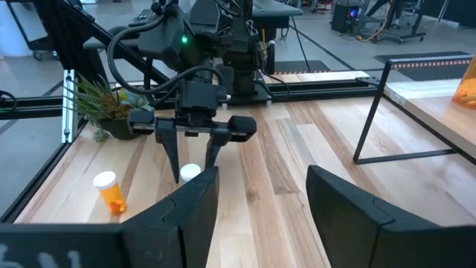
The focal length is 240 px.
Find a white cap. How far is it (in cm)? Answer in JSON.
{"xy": [190, 170], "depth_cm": 31.8}
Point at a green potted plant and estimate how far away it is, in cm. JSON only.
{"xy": [106, 104], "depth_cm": 41.1}
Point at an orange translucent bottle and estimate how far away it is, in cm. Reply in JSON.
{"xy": [465, 94], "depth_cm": 27.9}
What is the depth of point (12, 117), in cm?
53.6
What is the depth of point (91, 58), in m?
0.490
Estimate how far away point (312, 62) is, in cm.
324.7
